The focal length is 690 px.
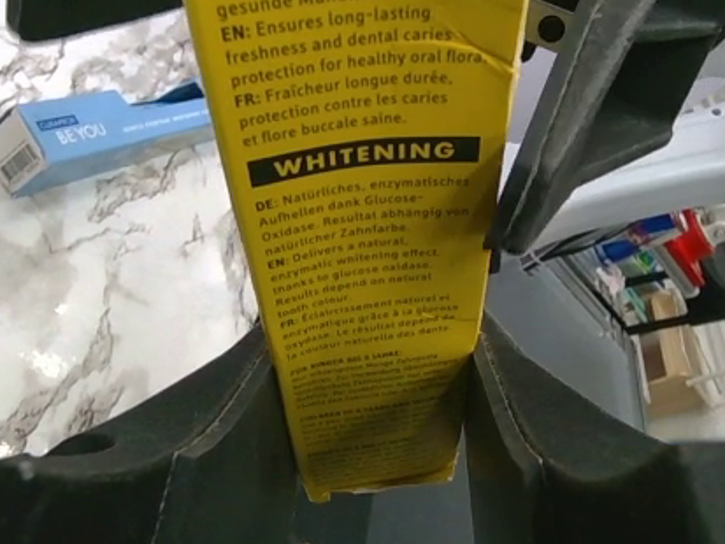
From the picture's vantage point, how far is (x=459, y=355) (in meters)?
0.111

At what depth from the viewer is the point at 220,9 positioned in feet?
0.220

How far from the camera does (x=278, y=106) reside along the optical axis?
0.076 m

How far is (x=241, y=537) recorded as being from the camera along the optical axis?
0.084 m

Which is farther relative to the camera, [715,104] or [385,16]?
[715,104]

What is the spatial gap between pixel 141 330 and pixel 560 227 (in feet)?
0.826

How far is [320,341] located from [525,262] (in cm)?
73.0

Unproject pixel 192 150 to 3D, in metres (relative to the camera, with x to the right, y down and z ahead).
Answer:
(-0.112, -0.081, 0.460)

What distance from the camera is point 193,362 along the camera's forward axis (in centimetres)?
39.5

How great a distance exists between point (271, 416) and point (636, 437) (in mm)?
51

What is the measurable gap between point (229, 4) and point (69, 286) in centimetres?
31.9

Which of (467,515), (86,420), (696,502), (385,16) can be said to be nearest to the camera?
(696,502)

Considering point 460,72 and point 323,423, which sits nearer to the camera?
point 460,72

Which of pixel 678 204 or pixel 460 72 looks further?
pixel 678 204

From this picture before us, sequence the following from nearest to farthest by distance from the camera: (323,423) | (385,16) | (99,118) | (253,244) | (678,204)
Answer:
(385,16), (253,244), (323,423), (99,118), (678,204)

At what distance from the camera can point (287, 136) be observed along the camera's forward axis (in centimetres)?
7.9

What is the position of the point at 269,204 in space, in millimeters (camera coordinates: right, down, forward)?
(-11, -8, 85)

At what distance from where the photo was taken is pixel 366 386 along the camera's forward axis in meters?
0.112

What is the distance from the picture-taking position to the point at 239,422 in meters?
0.086

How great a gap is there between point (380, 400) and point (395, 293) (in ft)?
0.082

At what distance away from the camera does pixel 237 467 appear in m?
0.082

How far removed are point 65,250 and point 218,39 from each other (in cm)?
32.4

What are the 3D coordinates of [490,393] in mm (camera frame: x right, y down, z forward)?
(17, 16, 93)
